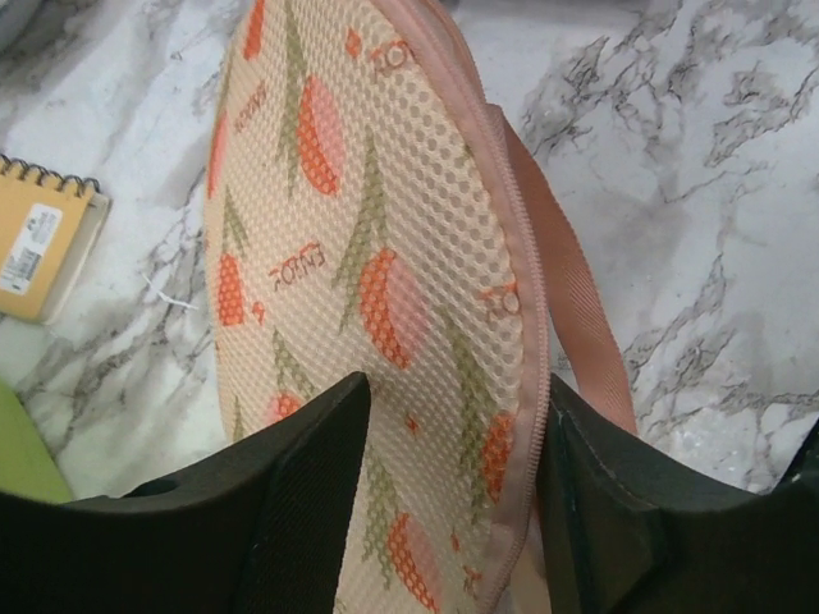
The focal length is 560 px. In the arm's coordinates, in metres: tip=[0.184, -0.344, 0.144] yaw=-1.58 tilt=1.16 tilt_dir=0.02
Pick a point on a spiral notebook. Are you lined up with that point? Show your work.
Spiral notebook: pixel (15, 214)
Where the gripper would land, going straight down: (447, 382)
Gap right in the image ≈ -0.254 m
Gap up in the image ≈ 0.117 m
Image right, in the arm's axes = (cos(yaw), sin(yaw)) = (cos(-1.58), sin(-1.58)) = (-0.009, -1.000)
Image up, in the arm's axes = (-sin(yaw), cos(yaw)) = (1.000, -0.009)
Move = gap right × image right + gap up × image up = -0.254 × (-0.009, -1.000) + 0.117 × (1.000, -0.009) = (0.119, 0.253) m
Goal = tip + move = (0.184, -0.344) + (0.119, 0.253) = (0.303, -0.091) m
Distance to move = √(0.119² + 0.253²) = 0.280 m
Lined up (within 0.02 m)? 0.280 ≥ 0.02, so no
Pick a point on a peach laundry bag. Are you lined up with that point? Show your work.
Peach laundry bag: pixel (396, 259)
Where the gripper would land, going straight down: (447, 382)
Gap right in the image ≈ -0.009 m
Gap up in the image ≈ 0.022 m
Image right, in the arm's axes = (cos(yaw), sin(yaw)) = (cos(-1.58), sin(-1.58)) = (-0.009, -1.000)
Image up, in the arm's axes = (-sin(yaw), cos(yaw)) = (1.000, -0.009)
Move = gap right × image right + gap up × image up = -0.009 × (-0.009, -1.000) + 0.022 × (1.000, -0.009) = (0.022, 0.009) m
Goal = tip + move = (0.184, -0.344) + (0.022, 0.009) = (0.206, -0.335) m
Distance to move = √(0.022² + 0.009²) = 0.024 m
Lined up (within 0.02 m)? 0.024 ≥ 0.02, so no
